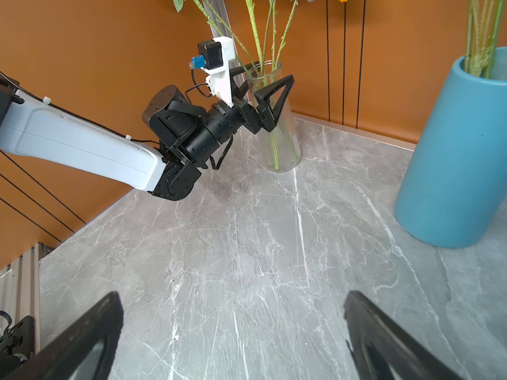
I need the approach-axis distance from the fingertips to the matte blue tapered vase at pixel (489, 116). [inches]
5.2in

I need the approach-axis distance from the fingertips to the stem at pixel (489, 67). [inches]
6.6in

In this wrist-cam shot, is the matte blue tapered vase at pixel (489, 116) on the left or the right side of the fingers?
Right

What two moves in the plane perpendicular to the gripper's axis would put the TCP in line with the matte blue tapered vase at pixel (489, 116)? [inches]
8.9in to the right, 1.6in up

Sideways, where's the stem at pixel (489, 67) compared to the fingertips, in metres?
0.244m to the right

